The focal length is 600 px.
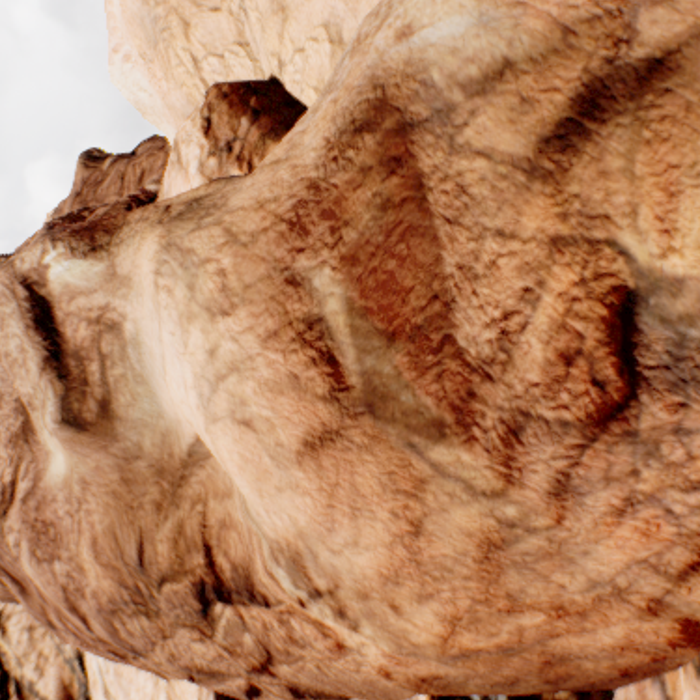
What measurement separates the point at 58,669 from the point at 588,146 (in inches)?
614

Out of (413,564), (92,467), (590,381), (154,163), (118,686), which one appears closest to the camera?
(590,381)

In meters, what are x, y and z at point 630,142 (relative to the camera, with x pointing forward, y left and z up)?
(5.26, -2.53, 1.88)

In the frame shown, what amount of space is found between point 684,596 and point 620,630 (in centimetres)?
75

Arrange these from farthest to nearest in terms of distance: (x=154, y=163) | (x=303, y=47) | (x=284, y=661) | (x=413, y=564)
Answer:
(x=154, y=163) > (x=303, y=47) > (x=284, y=661) > (x=413, y=564)

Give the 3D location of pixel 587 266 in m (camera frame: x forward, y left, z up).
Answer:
(5.27, -2.11, 0.76)

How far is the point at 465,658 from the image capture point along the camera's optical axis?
6.96 metres

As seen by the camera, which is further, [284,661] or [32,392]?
[32,392]

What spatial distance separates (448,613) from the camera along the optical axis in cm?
649

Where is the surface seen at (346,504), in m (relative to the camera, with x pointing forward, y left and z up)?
(6.17, 0.04, -1.53)

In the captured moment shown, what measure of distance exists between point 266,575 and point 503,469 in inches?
142

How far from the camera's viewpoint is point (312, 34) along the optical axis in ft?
30.5

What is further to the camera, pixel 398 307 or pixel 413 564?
pixel 413 564

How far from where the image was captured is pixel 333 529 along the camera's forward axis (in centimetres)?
639

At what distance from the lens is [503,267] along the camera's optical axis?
560cm

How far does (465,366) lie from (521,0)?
11.6 feet

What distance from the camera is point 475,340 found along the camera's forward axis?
18.3ft

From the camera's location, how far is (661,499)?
520cm

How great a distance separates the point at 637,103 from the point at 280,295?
12.5 ft

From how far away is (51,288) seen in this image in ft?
29.1

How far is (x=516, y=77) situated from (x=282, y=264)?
2.93 m

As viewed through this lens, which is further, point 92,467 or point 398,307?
point 92,467

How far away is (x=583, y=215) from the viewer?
5358mm
